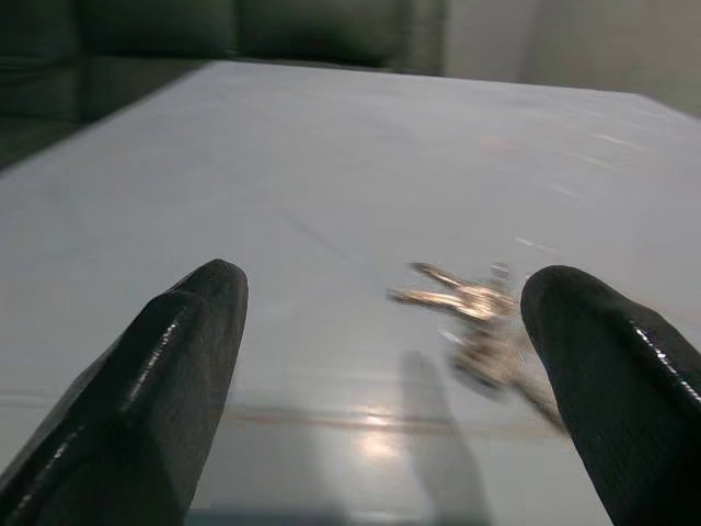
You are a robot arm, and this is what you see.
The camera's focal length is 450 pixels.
[request] Quick sanity check: the surface at (192,182) more than 10 cm out from the camera?
[reply] Yep.
[request] I'd like the distance from the camera to the surface at (539,293).
[reply] 9.6 cm.
[request] Report the depth value at the surface at (391,482).
[reply] 13.2 cm, roughly.
[request] Let me know whether the surface at (632,379) is farther from the camera than 4 cm.
[reply] Yep.
[request] Give me the direct distance from the surface at (79,278) to the surface at (632,379).
[reply] My estimate is 21.3 cm.
[request] Work out how far the surface at (181,206) is from the camera's viewpoint.
[reply] It's 26.9 cm away.
[request] If you stretched a string from the surface at (391,482) straight to the surface at (181,206), how long would it be?
[reply] My estimate is 20.5 cm.
